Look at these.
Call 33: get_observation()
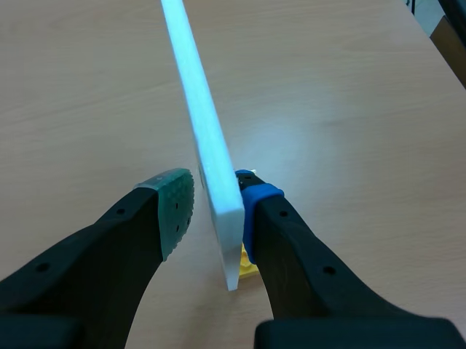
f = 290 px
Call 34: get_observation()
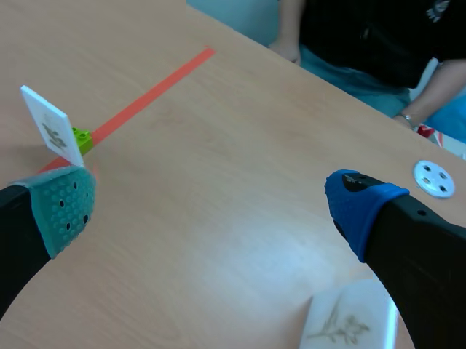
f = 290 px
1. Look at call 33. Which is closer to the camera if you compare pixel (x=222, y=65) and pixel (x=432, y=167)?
pixel (x=432, y=167)
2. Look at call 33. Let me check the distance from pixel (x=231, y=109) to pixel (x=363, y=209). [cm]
12.9 cm
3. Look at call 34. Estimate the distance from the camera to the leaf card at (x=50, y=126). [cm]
32.6 cm
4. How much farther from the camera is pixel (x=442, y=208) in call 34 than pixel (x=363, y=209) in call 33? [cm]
26.5 cm
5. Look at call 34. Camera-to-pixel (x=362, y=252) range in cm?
9.7 cm
